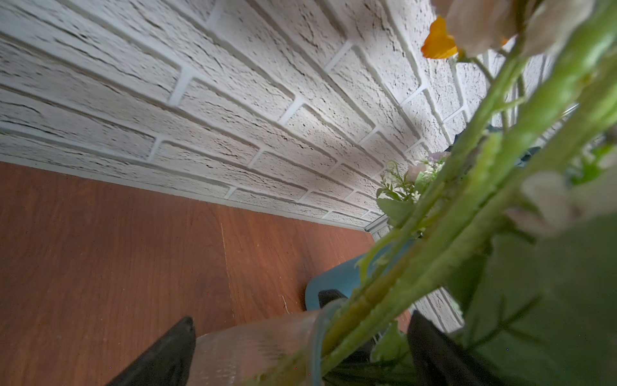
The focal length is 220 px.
Q: How much deeper does pixel [257, 154] sit in the image than pixel [384, 53] (centimeters)? Leave out the unit.
A: 6.8
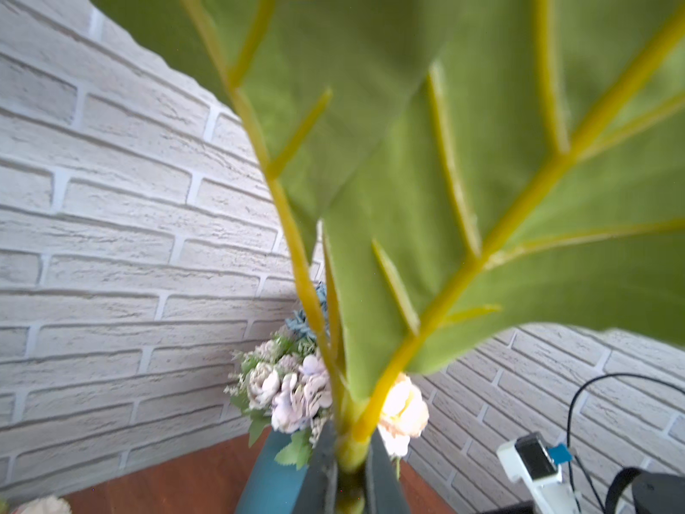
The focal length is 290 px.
Q: How much deeper does pixel [220, 282] sit in the image than pixel [100, 40] (centimeters)? Leave out the unit.
A: 19.6
